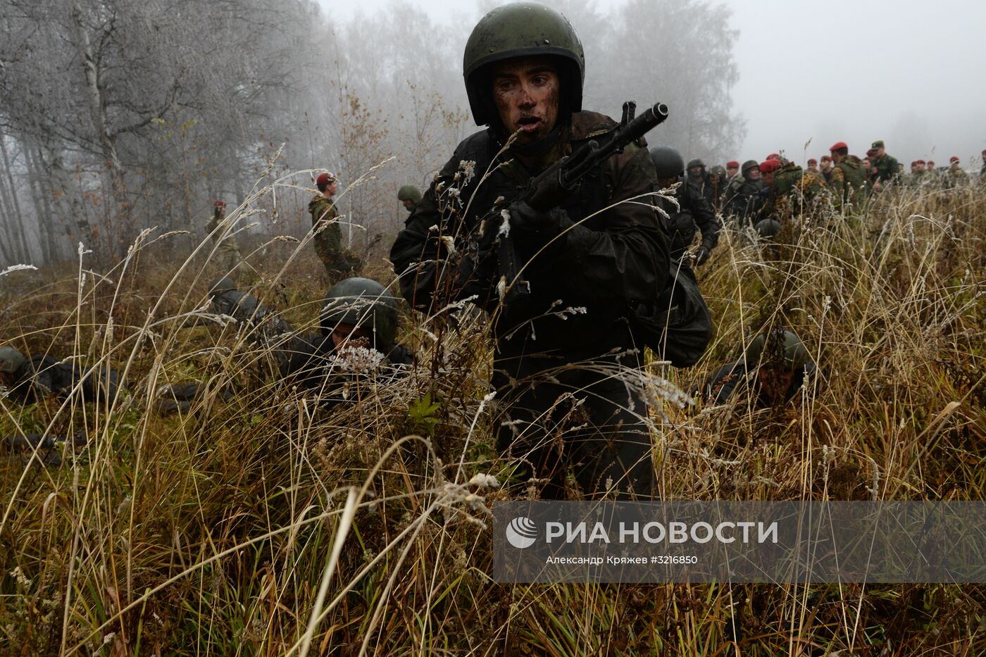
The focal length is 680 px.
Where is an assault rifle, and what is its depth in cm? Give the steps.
Pixel: (564, 186)
Edges: (497, 290), (657, 103)
Apparent size = sqrt((657 - 497)^2 + (290 - 103)^2) = 246 px
True size ≈ 52.7 cm
Depth = focal length * true size / apparent size = 680 * 52.7 / 246 = 145.7 cm
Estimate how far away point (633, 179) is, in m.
1.612
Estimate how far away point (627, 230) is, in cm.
156.1
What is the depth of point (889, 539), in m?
1.504
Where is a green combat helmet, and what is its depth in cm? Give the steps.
Pixel: (362, 310)
Edges: (325, 294), (396, 327)
Apparent size = sqrt((396 - 325)^2 + (327 - 294)^2) = 78 px
True size ≈ 27.6 cm
Depth = focal length * true size / apparent size = 680 * 27.6 / 78 = 240.6 cm
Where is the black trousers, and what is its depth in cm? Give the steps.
Pixel: (576, 422)
Edges: (495, 361), (655, 484)
Apparent size = sqrt((655 - 495)^2 + (484 - 361)^2) = 202 px
True size ≈ 48.8 cm
Depth = focal length * true size / apparent size = 680 * 48.8 / 202 = 164.3 cm
